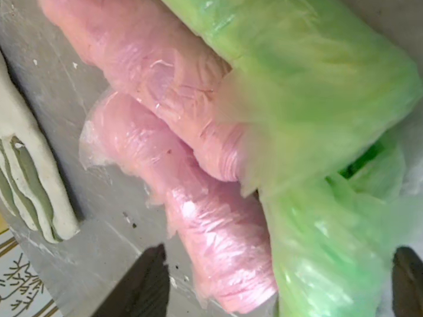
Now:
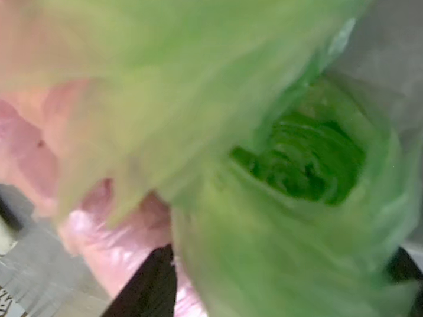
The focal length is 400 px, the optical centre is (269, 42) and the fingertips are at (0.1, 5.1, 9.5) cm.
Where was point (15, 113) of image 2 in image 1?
[164, 128]
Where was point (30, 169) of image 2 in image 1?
[160, 168]
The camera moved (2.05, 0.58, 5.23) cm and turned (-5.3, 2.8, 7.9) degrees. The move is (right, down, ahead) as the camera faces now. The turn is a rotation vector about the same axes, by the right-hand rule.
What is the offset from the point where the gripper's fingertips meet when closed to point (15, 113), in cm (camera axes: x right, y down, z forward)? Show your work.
In image 1: (164, 128)
Lens distortion: small
With the camera's turn undone = (164, 128) rotated by (5.3, -2.8, -7.9) degrees = (155, 106)
Shift in x = 155 − 15 = 140 px
Pixels from centre = 155 − 269 = -114 px
Depth = (focal length × move right − pixels from centre × move ahead) / shift = (400 × 2.05 − (-114) × 5.23) / 140 = (820 − (-596.22)) / 140 = 1416.22 / 140 = 10.1 cm
Right of the camera = (x − centre x) × depth / focal length = (15 − 269) × 10.1 / 400 = -6.4 cm
Down from the camera = (y − centre y) × depth / focal length = (113 − 42) × 10.1 / 400 = 1.8 cm
From the fingertips = (right, down, depth) − fingertips = (-6.4, 1.8, 10.1) − (0.1, 5.1, 9.5) = (-6.5, -3.3, 0.6) cm
Is that point where the fingertips would close? no
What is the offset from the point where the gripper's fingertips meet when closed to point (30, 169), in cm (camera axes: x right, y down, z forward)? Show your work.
In image 1: (160, 168)
Lens distortion: small
With the camera's turn undone = (160, 168) rotated by (5.3, -2.8, -7.9) degrees = (158, 145)
Shift in x = 158 − 30 = 128 px
Pixels from centre = 158 − 269 = -111 px
Depth = (focal length × move right − pixels from centre × move ahead) / shift = (400 × 2.05 − (-111) × 5.23) / 128 = (820 − (-580.53)) / 128 = 1400.53 / 128 = 10.9 cm
Right of the camera ≈ -6.6 cm
Down from the camera ≈ 3.3 cm
From the fingertips = (right, down, depth) − fingertips = (-6.6, 3.3, 10.9) − (0.1, 5.1, 9.5) = (-6.7, -1.8, 1.4) cm
Is that point where the fingertips would close? no
